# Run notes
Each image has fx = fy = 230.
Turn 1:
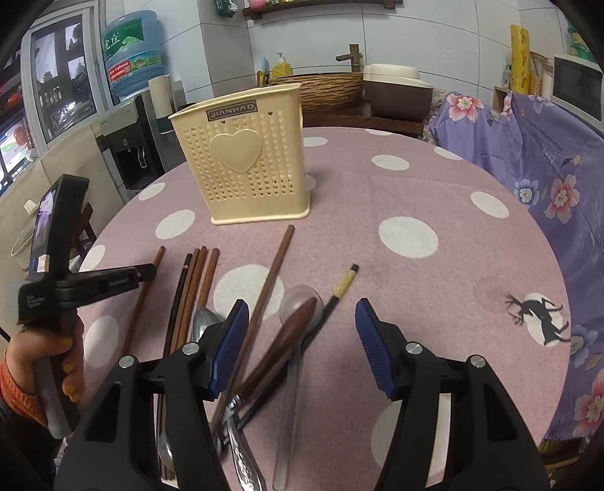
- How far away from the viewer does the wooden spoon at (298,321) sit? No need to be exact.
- 0.16 meters
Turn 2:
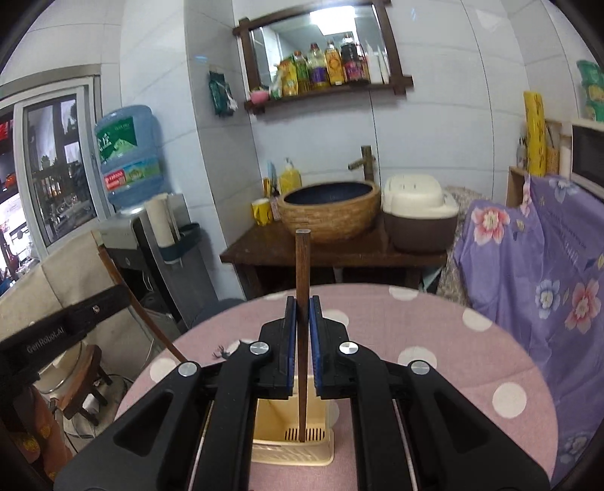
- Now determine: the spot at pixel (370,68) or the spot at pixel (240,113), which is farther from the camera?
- The spot at pixel (240,113)
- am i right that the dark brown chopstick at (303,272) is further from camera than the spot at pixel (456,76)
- No
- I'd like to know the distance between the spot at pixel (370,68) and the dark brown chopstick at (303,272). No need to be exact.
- 0.98 meters
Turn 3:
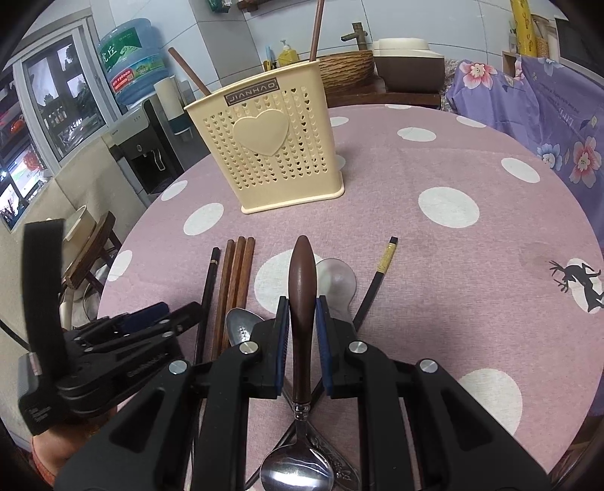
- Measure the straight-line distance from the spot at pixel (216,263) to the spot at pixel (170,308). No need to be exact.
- 0.07 meters
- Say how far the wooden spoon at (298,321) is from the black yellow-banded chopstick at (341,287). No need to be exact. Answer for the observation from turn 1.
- 0.06 meters
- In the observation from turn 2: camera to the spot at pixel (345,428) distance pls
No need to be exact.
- 0.25 meters
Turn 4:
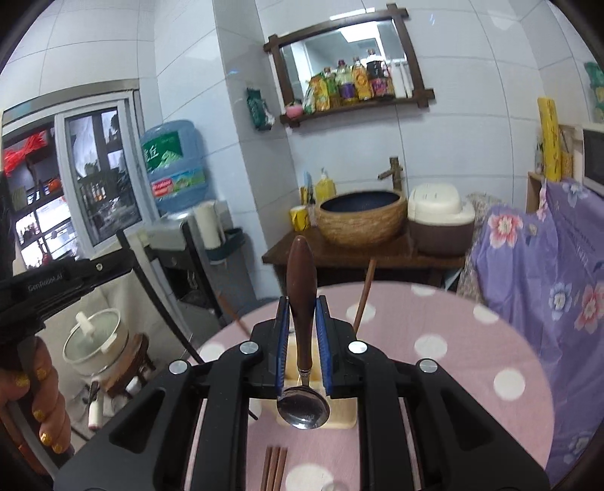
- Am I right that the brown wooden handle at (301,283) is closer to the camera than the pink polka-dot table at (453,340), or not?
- Yes
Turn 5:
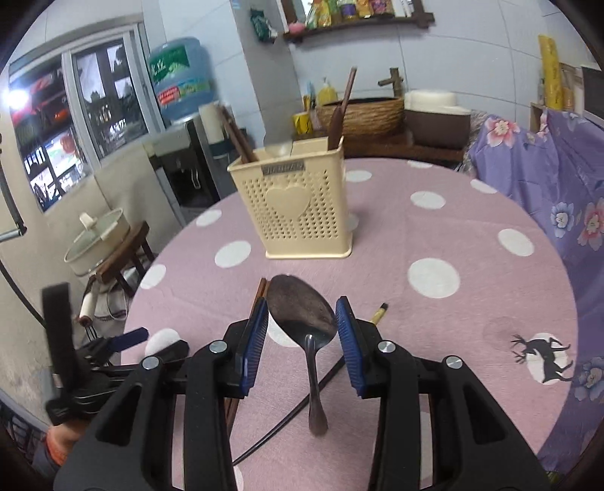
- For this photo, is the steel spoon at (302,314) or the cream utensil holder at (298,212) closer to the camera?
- The steel spoon
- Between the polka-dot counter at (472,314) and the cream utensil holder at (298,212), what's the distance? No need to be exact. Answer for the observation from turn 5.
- 0.25 meters
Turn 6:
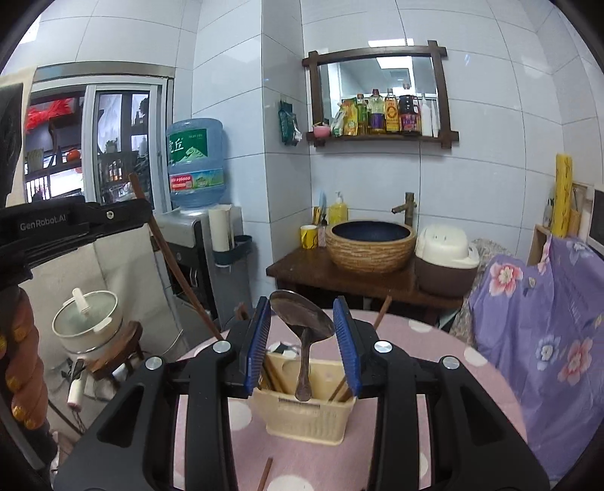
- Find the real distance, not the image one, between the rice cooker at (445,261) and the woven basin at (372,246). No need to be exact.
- 0.26 meters
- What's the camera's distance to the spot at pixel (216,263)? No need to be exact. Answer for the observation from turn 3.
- 0.24 meters
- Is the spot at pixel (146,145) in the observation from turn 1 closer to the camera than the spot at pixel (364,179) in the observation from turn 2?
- Yes
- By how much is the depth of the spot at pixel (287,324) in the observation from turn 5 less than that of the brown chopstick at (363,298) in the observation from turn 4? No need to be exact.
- 0.14 meters
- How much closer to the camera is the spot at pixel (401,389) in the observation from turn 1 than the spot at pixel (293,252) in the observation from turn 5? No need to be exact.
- 0.29 meters
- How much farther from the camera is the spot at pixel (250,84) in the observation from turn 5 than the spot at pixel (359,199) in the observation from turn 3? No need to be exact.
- 0.56 meters
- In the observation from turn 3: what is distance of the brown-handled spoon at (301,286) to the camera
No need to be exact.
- 0.12 meters
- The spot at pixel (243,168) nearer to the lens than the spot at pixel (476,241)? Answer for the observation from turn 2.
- No
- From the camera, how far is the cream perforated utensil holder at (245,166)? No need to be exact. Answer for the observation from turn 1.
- 0.24 meters
